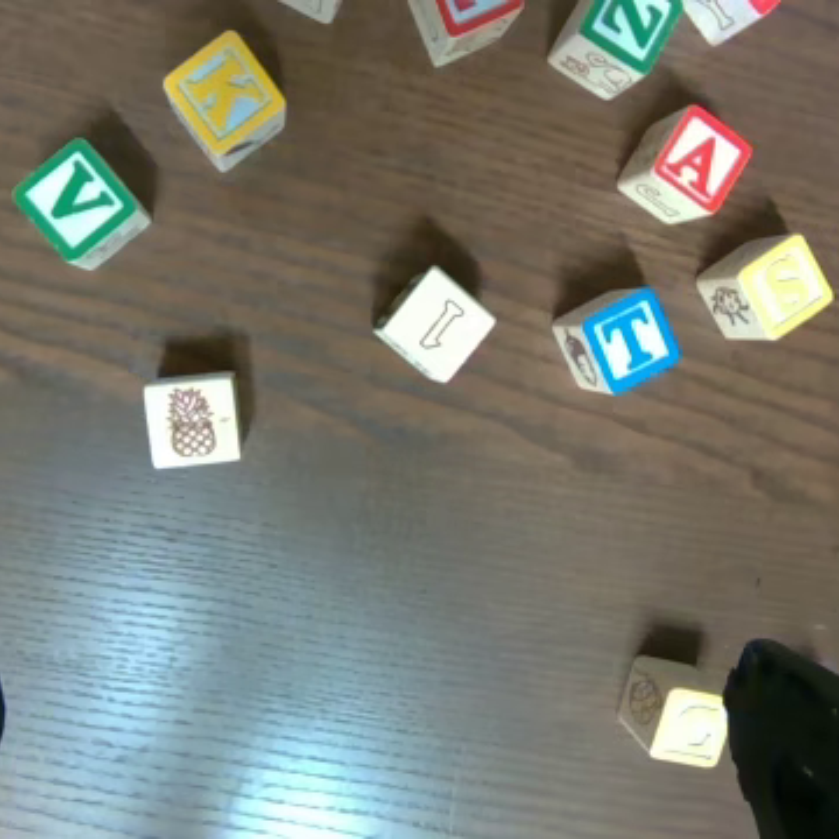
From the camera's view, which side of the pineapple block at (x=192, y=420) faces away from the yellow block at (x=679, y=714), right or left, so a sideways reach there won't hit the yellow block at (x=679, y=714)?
left

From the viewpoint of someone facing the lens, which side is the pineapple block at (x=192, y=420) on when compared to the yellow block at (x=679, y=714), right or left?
right

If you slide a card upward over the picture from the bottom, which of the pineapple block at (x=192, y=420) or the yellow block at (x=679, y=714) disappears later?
the pineapple block

